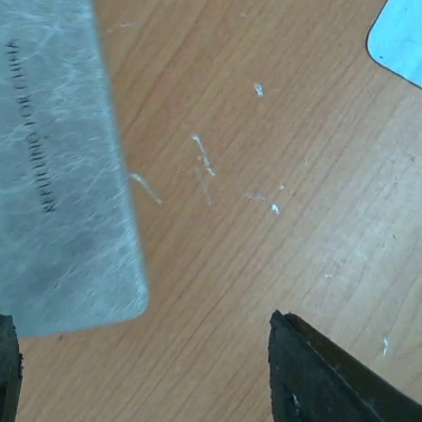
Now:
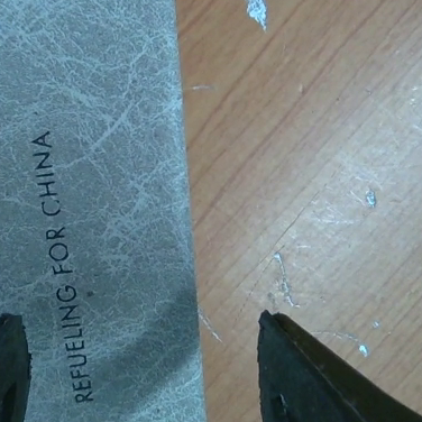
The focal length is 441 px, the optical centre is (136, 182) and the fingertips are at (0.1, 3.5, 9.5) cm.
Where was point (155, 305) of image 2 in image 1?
[88, 142]
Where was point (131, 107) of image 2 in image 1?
[59, 19]
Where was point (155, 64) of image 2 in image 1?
out of view
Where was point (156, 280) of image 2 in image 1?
[86, 124]
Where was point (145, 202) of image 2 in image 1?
[74, 75]
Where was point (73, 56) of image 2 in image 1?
out of view
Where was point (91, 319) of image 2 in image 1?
[49, 154]
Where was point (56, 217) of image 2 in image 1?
[23, 89]
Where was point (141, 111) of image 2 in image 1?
[65, 21]
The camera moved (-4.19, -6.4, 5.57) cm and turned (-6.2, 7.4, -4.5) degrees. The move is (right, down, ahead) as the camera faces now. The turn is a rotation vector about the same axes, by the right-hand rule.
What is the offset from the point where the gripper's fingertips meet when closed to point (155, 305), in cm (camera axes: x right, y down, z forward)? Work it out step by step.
In image 1: (88, 142)
Lens distortion: small
Corrected for the turn = (88, 142) rotated by (6.2, -7.4, 4.5) degrees = (33, 86)
Parallax in y = 86 - 305 = -219 px
Pixels from centre = 86 - 182 = -96 px
Depth = (focal length × move down - pixels from centre × move ahead) / parallax = (441 × (-6.4) - (-96) × 5.57) / (-219) = (-2822.4 - (-534.72)) / (-219) = -2287.68 / (-219) = 10.4 cm
Right of the camera = (x - centre x) × depth / focal length = (155 - 136) × 10.4 / 441 = 0.4 cm
Down from the camera = (y - centre y) × depth / focal length = (305 - 182) × 10.4 / 441 = 2.9 cm
Offset = (right, down, depth) - fingertips = (0.4, 2.9, 10.4) - (0.1, 3.5, 9.5) = (0.3, -0.6, 0.9) cm
Would the fingertips close on that exact spot? maybe
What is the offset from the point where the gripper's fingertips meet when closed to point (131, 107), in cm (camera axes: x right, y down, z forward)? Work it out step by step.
In image 1: (59, 19)
Lens distortion: small
Corrected for the turn = (59, 19) rotated by (6.2, -7.4, 4.5) degrees = (9, -52)
Parallax in y = -52 - 107 = -159 px
Pixels from centre = -52 - 182 = -234 px
Depth = (focal length × move down - pixels from centre × move ahead) / parallax = (441 × (-6.4) - (-234) × 5.57) / (-159) = (-2822.4 - (-1303.38)) / (-159) = -1519.02 / (-159) = 9.6 cm
Right of the camera = (x - centre x) × depth / focal length = (131 - 136) × 9.6 / 441 = -0.1 cm
Down from the camera = (y - centre y) × depth / focal length = (107 - 182) × 9.6 / 441 = -1.6 cm
Offset = (right, down, depth) - fingertips = (-0.1, -1.6, 9.6) - (0.1, 3.5, 9.5) = (-0.2, -5.1, 0.1) cm
Would the fingertips close on that exact spot? no
